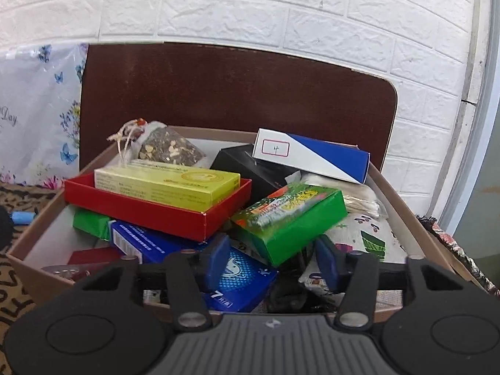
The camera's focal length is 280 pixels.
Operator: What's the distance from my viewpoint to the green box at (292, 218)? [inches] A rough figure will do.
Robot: 6 in
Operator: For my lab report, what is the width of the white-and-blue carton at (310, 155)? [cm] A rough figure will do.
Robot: 3 cm
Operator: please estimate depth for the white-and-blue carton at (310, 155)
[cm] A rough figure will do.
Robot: 26 cm
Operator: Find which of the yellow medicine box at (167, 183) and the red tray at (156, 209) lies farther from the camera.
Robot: the yellow medicine box
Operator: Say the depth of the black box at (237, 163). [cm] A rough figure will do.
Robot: 25 cm
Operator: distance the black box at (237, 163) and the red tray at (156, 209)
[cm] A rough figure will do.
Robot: 11 cm
